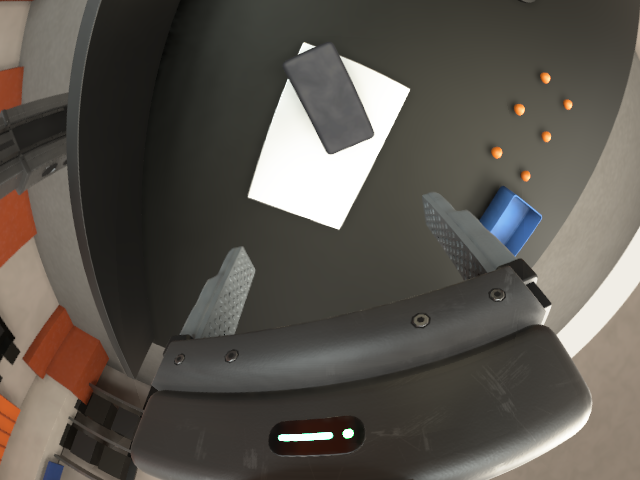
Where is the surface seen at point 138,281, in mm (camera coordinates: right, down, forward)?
(-458, 105, 538)

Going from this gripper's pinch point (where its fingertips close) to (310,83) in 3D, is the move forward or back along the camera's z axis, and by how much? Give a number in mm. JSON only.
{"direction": "forward", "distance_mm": 163}

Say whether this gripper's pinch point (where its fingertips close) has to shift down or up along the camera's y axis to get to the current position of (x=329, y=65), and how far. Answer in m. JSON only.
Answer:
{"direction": "up", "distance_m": 0.236}

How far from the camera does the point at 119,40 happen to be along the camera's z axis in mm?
195

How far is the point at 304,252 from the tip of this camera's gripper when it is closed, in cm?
37.5

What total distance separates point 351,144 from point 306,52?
15.2cm

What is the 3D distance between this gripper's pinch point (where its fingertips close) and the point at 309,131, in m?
0.284

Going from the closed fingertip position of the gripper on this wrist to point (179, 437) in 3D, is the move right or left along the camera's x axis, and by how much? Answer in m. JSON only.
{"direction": "left", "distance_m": 0.041}

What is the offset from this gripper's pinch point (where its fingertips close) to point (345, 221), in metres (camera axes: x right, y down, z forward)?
(0.040, -0.032, 0.332)

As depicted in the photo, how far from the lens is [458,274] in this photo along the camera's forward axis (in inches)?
21.91

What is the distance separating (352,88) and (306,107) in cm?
7.1

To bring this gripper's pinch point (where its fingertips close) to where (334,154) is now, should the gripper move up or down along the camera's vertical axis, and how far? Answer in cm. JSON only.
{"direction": "up", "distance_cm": 13.5}

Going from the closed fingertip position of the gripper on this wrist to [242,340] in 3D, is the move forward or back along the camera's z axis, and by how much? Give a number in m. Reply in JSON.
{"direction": "back", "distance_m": 0.084}

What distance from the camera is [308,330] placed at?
0.212 ft

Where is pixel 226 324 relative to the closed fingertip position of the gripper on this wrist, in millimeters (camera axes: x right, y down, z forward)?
(-53, 43, -38)

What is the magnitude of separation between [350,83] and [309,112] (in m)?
0.072

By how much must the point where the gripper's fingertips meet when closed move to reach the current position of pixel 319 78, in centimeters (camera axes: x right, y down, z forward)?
(-0.9, -22.0, 15.9)

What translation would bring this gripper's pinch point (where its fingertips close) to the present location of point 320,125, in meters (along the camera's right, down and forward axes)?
(-0.007, -0.162, 0.196)

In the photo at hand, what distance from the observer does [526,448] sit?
0.023 meters

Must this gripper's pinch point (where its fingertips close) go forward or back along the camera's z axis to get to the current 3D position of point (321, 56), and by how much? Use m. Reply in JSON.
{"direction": "forward", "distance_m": 0.141}
